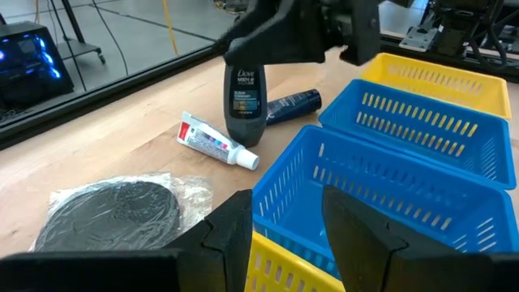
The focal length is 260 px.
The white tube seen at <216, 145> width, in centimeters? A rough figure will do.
about 3 cm
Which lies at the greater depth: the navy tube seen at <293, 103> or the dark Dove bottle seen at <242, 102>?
the navy tube
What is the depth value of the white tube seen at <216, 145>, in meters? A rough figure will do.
about 0.27 m
